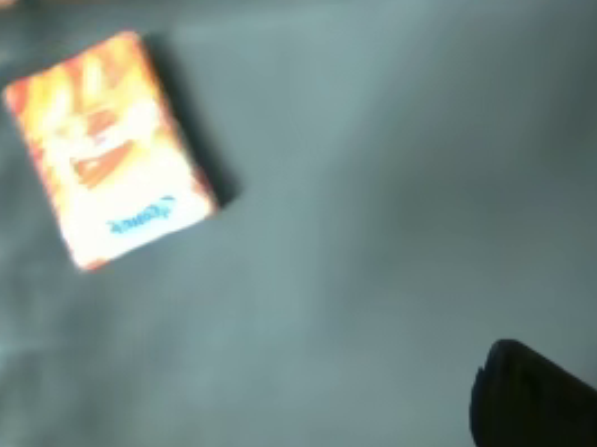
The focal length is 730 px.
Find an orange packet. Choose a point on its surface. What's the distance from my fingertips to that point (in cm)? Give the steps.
Where the fingertips would meet: pixel (184, 381), depth ≈ 9.5 cm
Orange packet: pixel (115, 149), depth ≈ 25.7 cm
Ahead = object depth - fingertip depth = 25.7 - 9.5 = 16.2 cm
Right of the fingertips ≈ -2.6 cm
Down from the fingertips ≈ -2.5 cm
Distance = √(ahead² + right² + down²) = √(16.2² + (-2.6)² + (-2.5)²) = 16.6 cm
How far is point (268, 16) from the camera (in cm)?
29.2
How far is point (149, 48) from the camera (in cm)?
29.2
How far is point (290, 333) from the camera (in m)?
0.284
